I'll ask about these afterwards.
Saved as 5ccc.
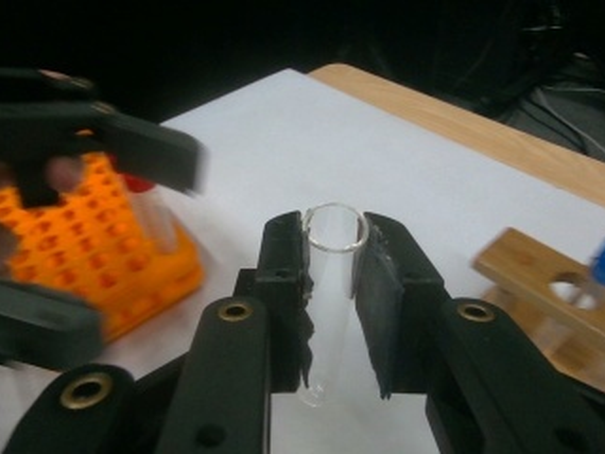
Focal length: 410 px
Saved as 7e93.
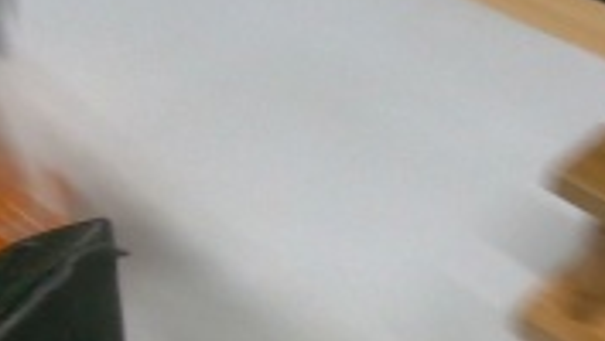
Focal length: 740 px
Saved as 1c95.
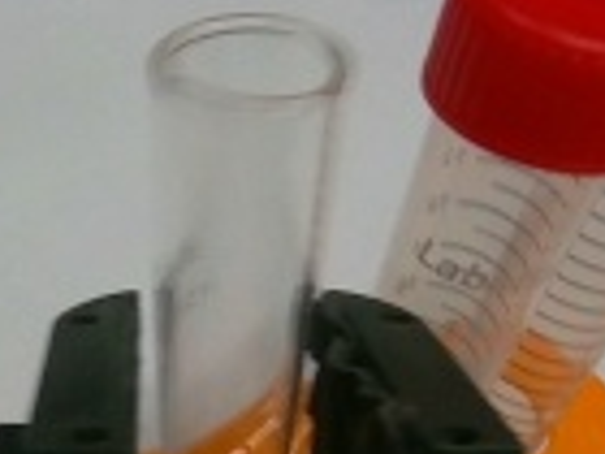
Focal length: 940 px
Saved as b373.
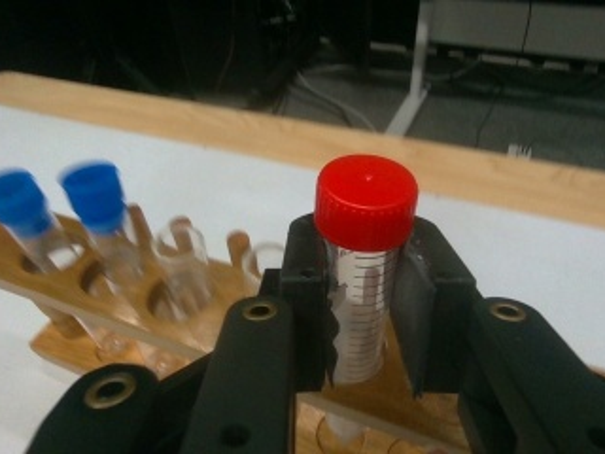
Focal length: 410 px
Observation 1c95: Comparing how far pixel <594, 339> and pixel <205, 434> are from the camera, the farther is pixel <594, 339>.
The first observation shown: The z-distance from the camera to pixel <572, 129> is 60.2 inches.
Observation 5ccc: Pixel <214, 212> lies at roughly 15.4 inches from the camera.
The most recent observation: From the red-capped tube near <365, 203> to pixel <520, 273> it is 8.5 inches.
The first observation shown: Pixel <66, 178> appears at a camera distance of 6.5 inches.
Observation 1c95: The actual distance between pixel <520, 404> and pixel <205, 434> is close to 2.1 inches.
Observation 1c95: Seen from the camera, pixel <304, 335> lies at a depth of 3.5 inches.
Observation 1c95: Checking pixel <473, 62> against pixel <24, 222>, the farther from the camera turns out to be pixel <24, 222>.
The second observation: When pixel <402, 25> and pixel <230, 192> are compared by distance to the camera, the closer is pixel <230, 192>.
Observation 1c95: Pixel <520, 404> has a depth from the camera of 5.0 inches.
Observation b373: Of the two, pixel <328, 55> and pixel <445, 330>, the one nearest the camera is pixel <445, 330>.
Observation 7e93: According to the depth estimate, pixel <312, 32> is 18.3 inches from the camera.
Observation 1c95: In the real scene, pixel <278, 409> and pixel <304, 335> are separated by 0.3 inches, point to point.
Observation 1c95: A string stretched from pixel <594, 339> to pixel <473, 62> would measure 2.2 inches.
